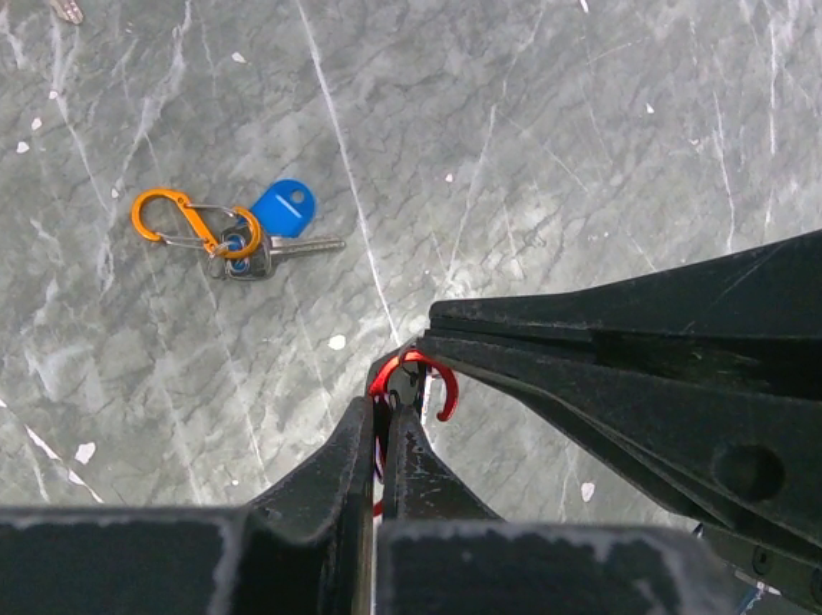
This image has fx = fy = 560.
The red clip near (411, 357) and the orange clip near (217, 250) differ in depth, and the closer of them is the red clip.
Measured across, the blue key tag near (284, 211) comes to 23 mm.
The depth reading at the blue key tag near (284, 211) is 247 mm.
